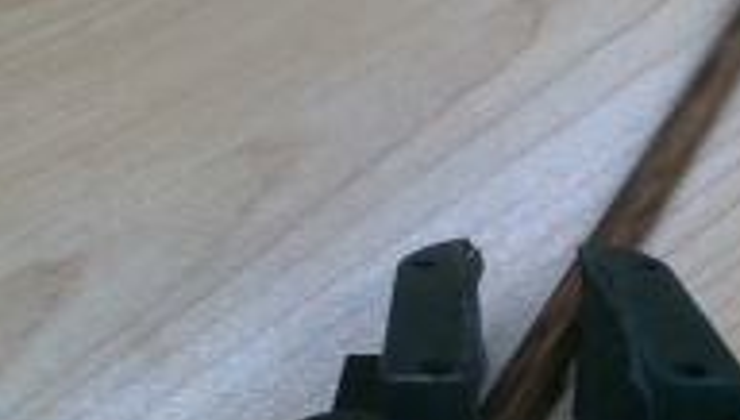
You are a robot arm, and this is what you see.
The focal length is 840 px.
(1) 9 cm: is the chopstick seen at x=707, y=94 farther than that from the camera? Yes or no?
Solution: yes
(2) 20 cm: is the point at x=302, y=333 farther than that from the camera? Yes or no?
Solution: no
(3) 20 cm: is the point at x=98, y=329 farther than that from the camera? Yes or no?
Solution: no
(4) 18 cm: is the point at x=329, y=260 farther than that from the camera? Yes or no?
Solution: no
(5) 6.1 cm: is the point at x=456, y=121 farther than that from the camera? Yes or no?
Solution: yes
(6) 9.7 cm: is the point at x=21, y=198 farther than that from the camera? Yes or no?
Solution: yes
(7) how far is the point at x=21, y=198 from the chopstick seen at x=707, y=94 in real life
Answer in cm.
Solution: roughly 10.5 cm
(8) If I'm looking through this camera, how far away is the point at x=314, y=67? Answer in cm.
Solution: roughly 13.5 cm
